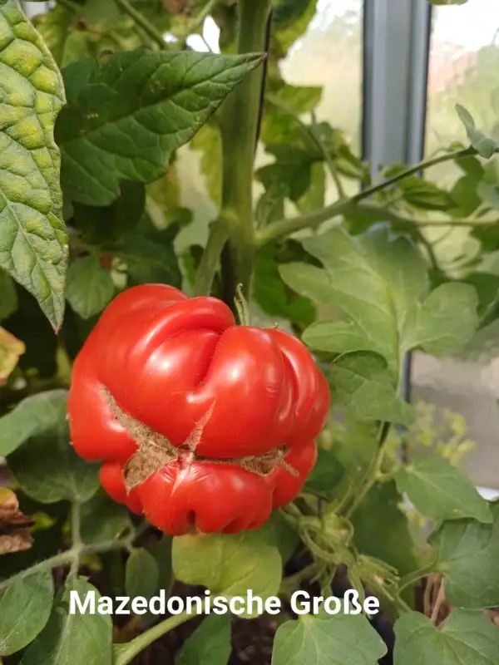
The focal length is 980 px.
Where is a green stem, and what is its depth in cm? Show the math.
Pixel: (347, 204)
Opposite edges: (257, 240), (471, 147)
Size in the image = sqrt((471 - 257)^2 + (240 - 147)^2) = 233 px
Actual size ≈ 12.0 cm
Depth = focal length * actual size / size in the image = 980 * 12.0 / 233 = 50.5 cm
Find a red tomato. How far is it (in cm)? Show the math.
Pixel: (195, 411)
Opposite edges: (88, 339), (303, 481)
Size in the image = sqrt((303 - 88)^2 + (481 - 339)^2) = 258 px
Actual size ≈ 10.5 cm
Depth = focal length * actual size / size in the image = 980 * 10.5 / 258 = 39.9 cm
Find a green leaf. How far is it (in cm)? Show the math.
Pixel: (137, 115)
Opposite edges: (62, 165), (260, 56)
Size in the image = sqrt((260 - 62)^2 + (165 - 56)^2) = 226 px
Actual size ≈ 9.8 cm
Depth = focal length * actual size / size in the image = 980 * 9.8 / 226 = 42.5 cm
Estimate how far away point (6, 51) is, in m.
0.341
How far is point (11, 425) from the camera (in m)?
0.442
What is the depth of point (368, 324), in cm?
49.4
